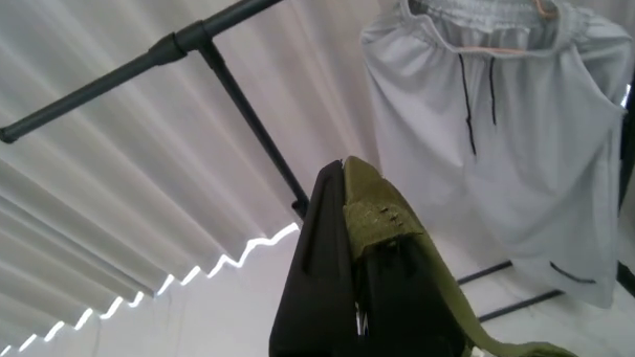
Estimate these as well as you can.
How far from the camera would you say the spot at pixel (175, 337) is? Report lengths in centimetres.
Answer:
Maybe 155.0 centimetres.
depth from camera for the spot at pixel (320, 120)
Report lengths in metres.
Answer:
Depth: 1.356 metres.
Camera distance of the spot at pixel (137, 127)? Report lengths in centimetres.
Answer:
Looks like 121.5 centimetres.
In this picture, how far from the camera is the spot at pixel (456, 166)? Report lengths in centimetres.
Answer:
It's 74.1 centimetres away.
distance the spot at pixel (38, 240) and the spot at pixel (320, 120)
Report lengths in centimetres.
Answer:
Looks like 130.5 centimetres.
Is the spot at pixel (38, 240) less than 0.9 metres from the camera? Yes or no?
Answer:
No
